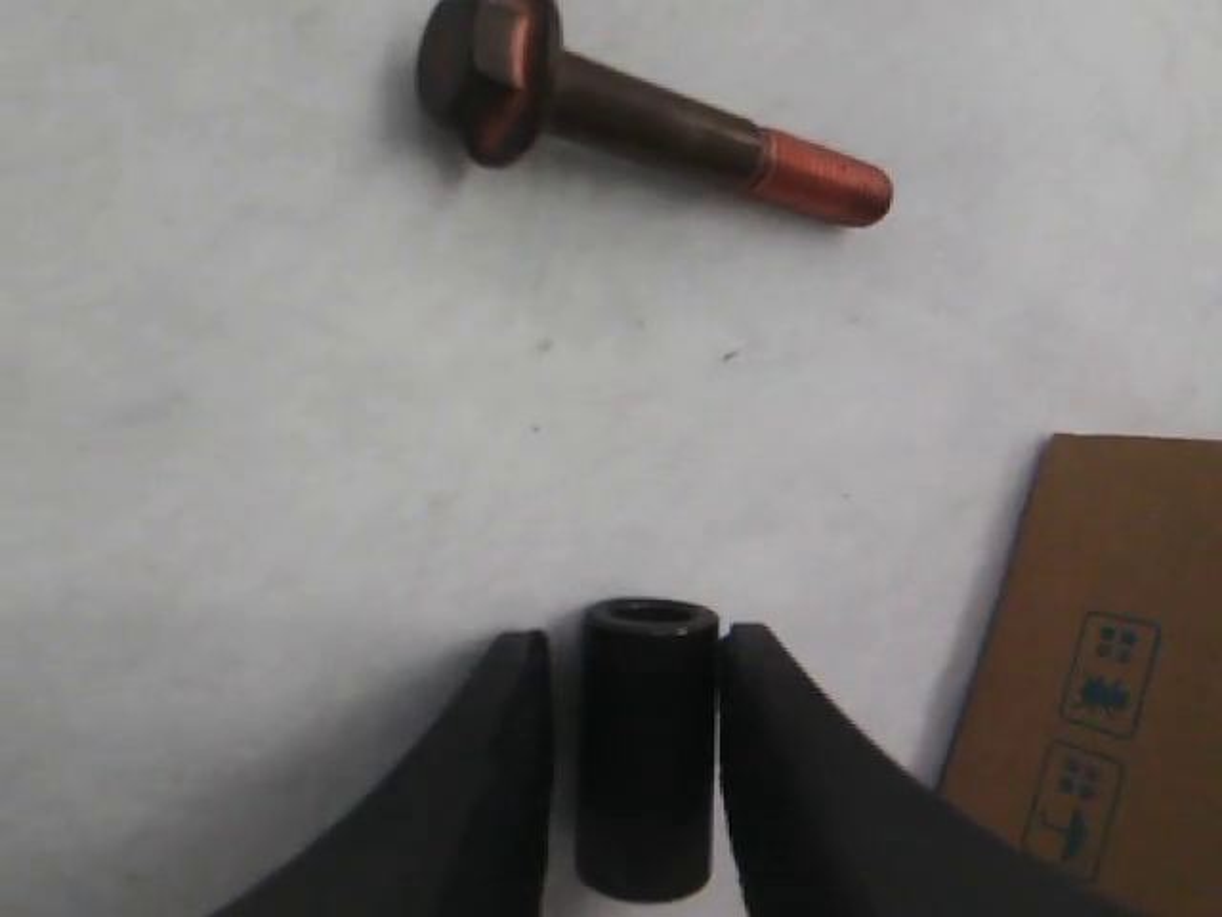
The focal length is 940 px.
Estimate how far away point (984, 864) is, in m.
0.069
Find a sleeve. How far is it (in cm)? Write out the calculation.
Position in the image: (646, 763)
Edge pixels: (576, 748), (712, 753)
Size in pixels = sqrt((712 - 576)^2 + (753 - 748)^2) = 136 px
Real size: about 1.6 cm
Distance from the camera = focal length * real size / size in pixels = 940 * 1.6 / 136 = 11.1 cm
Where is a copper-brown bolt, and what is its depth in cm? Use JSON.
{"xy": [640, 117], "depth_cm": 11.0}
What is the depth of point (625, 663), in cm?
11.0
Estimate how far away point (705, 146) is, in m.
0.115
